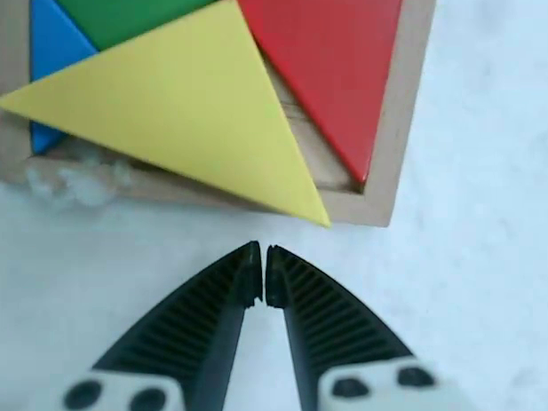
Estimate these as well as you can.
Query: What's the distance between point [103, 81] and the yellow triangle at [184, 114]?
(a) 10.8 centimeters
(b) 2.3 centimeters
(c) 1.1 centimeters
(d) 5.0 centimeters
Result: (b) 2.3 centimeters
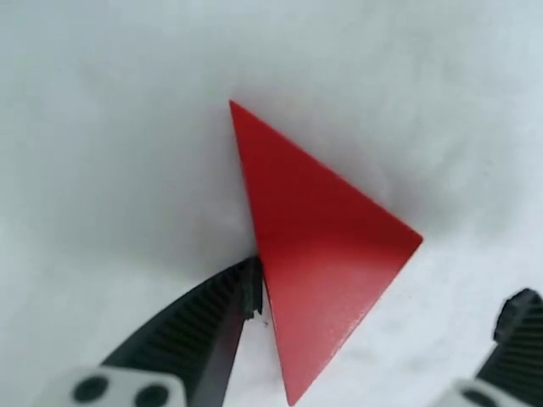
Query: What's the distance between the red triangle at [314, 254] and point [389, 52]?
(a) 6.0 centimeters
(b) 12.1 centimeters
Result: (a) 6.0 centimeters
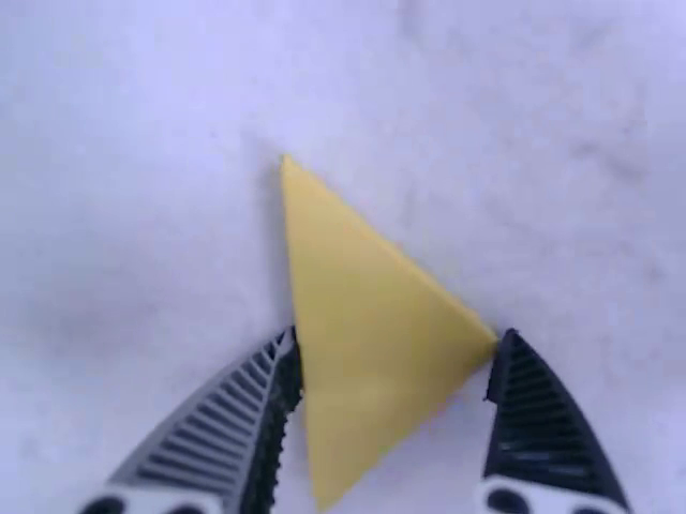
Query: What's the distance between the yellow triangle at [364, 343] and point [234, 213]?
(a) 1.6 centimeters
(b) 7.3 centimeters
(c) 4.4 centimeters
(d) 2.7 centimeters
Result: (c) 4.4 centimeters
